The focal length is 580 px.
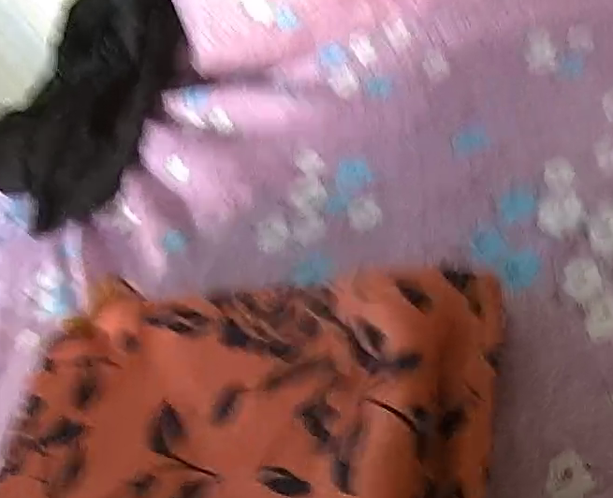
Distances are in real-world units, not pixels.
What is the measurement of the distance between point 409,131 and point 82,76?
0.433m

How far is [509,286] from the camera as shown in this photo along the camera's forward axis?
0.228 meters

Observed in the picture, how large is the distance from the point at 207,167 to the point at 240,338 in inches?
9.39

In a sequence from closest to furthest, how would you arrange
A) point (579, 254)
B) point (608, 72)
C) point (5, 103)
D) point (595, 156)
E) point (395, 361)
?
point (395, 361) → point (579, 254) → point (595, 156) → point (608, 72) → point (5, 103)

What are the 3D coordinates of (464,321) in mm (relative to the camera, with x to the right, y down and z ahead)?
(52, 23, 185)

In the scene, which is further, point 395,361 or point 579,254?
point 579,254

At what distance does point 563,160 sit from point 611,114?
4.6 cm

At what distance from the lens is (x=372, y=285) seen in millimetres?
193

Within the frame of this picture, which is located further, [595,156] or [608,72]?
[608,72]

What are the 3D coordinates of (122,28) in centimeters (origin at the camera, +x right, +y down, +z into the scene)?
(-20.4, -25.2, 58.7)

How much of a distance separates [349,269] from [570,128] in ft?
0.461

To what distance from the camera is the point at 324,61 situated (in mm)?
445

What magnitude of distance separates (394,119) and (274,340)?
206 mm

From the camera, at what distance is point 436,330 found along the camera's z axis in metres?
0.175

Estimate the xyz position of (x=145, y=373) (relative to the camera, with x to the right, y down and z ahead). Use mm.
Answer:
(-67, 49, 227)

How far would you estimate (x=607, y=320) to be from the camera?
0.636 feet

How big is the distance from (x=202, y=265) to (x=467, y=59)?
22.5 centimetres

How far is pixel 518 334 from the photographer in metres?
0.210

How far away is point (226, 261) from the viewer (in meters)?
0.339

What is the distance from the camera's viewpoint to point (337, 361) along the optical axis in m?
0.180

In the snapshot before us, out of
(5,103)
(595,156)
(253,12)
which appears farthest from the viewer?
(5,103)

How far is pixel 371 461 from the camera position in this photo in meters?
0.139

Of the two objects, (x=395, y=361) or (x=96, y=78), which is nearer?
(x=395, y=361)
